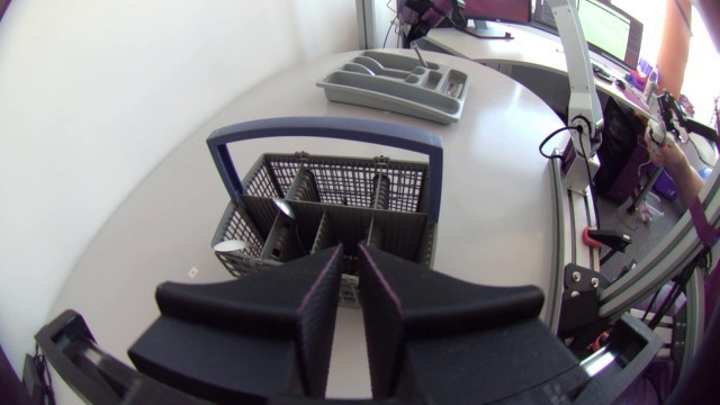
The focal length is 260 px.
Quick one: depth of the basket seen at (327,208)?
~261 millimetres.

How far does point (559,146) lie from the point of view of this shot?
~456 millimetres.

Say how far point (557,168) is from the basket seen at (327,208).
~432 millimetres.

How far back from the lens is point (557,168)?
~365 millimetres.

